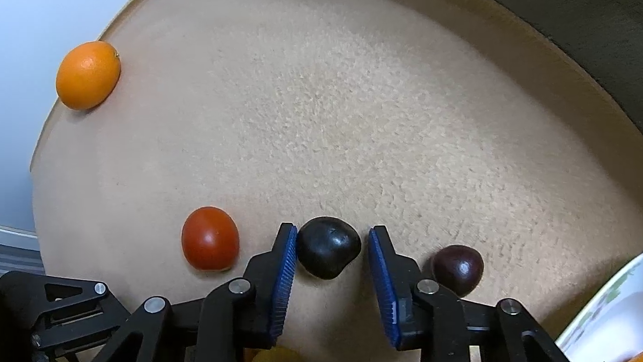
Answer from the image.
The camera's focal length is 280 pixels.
### To shrink the gap between the red tomato at pixel (209,237) and the dark chestnut, which way in the picture should the red tomato at pixel (209,237) be slid, left or right?
right

### If an object at the centre and the red tomato at pixel (209,237) were listed from right to left, would the red tomato at pixel (209,237) be listed before or after the centre object?
after

